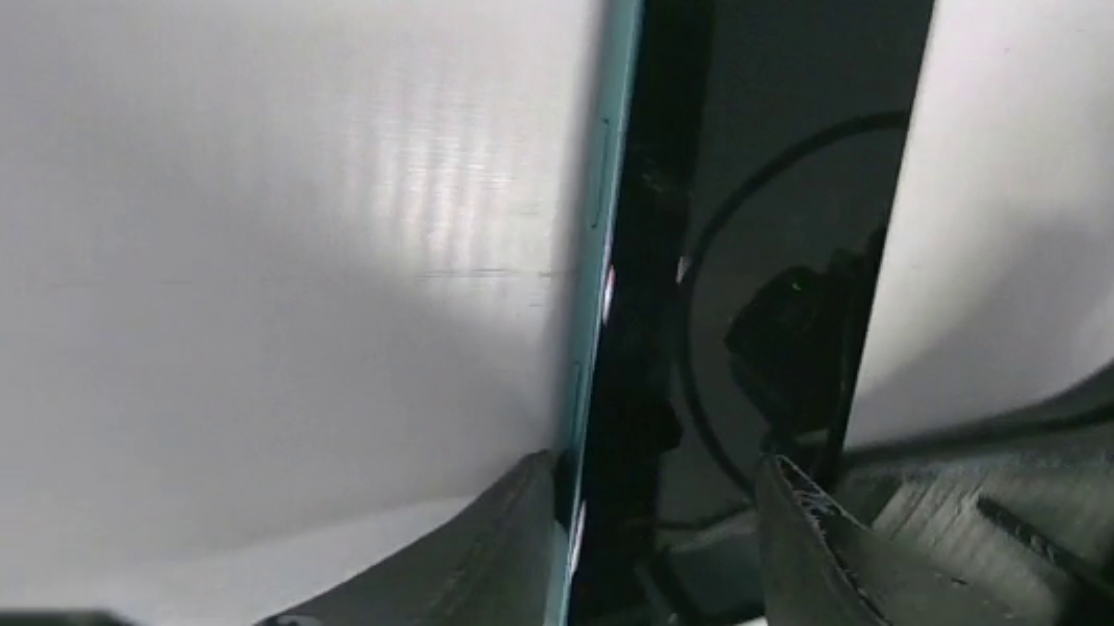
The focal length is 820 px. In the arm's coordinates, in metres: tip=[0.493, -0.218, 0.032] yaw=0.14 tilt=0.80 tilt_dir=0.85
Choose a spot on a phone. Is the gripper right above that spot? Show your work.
Phone: at (772, 11)
Going straight down, the gripper lands at: (635, 460)
Offset right in the image ~ 0.028 m
Offset up in the image ~ 0.077 m
Image right, in the arm's axes = (cos(yaw), sin(yaw)) = (cos(0.14), sin(0.14)) = (0.990, 0.140)
Image up, in the arm's axes = (-sin(yaw), cos(yaw)) = (-0.140, 0.990)
Move = offset right * image right + offset up * image up = 0.028 * (0.990, 0.140) + 0.077 * (-0.140, 0.990) = (0.017, 0.080) m
New position = tip + move = (0.493, -0.218) + (0.017, 0.080) = (0.510, -0.138) m
Distance to move = sqrt(0.017**2 + 0.080**2) = 0.082 m
Lined up (within 0.02 m)? 0.082 >= 0.02, so no
